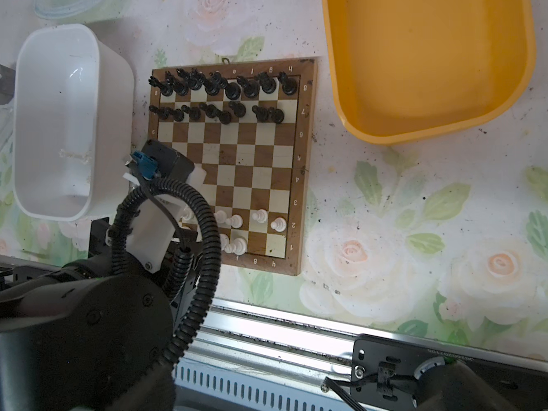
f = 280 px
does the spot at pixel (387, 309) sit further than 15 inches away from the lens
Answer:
No.
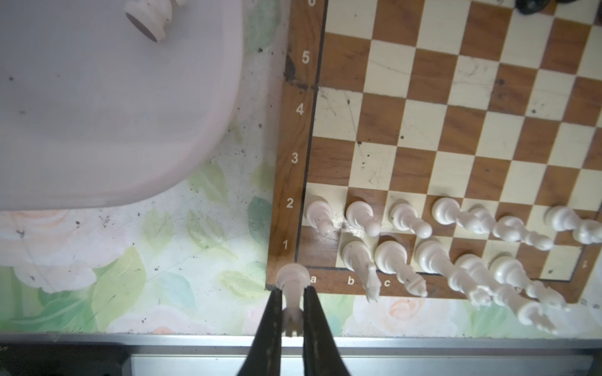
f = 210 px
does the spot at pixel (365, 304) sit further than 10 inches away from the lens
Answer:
No.
